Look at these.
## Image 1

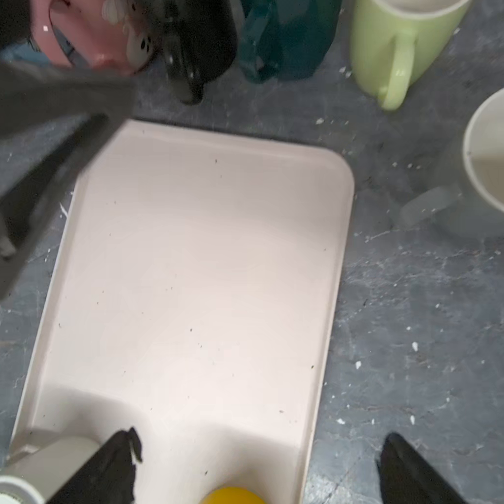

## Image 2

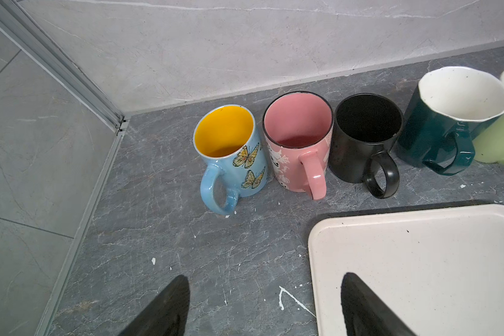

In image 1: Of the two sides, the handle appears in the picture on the right.
